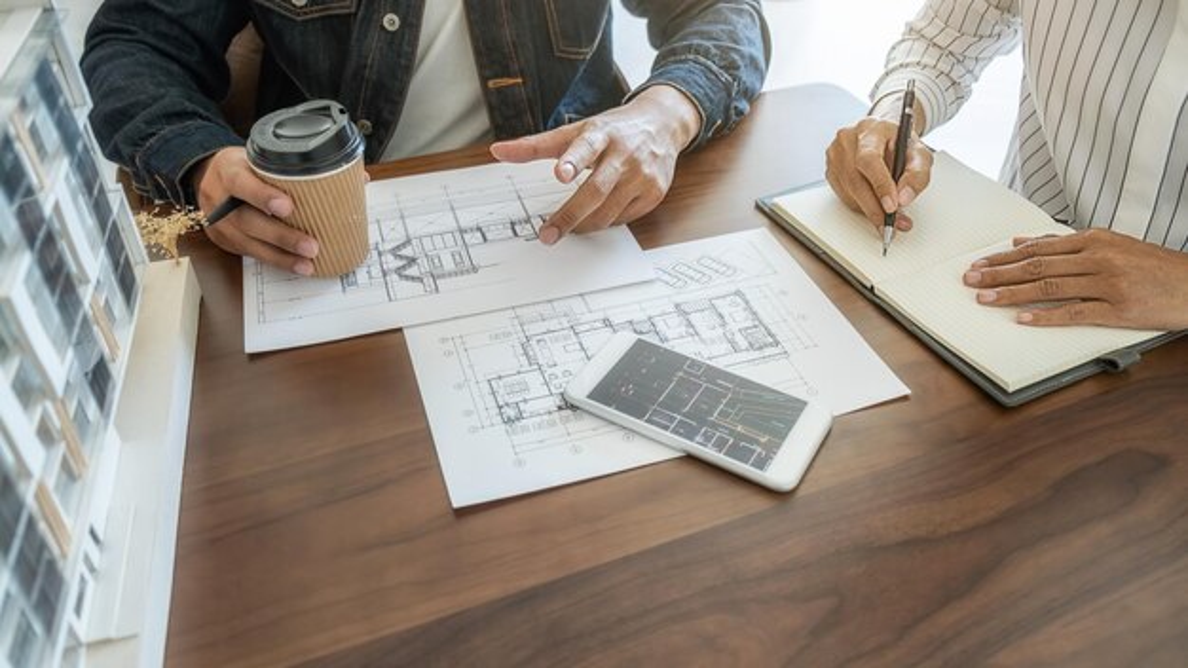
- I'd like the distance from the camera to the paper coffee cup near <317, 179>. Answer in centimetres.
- 81.9 centimetres
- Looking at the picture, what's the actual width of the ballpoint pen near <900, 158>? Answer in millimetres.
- 9 millimetres
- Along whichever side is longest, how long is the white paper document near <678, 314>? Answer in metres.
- 0.259 metres
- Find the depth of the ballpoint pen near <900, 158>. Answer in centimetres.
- 93.2 centimetres
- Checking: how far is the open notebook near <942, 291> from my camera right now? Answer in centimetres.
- 86.7 centimetres
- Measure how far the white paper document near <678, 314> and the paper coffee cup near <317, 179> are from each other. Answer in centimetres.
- 24.1 centimetres
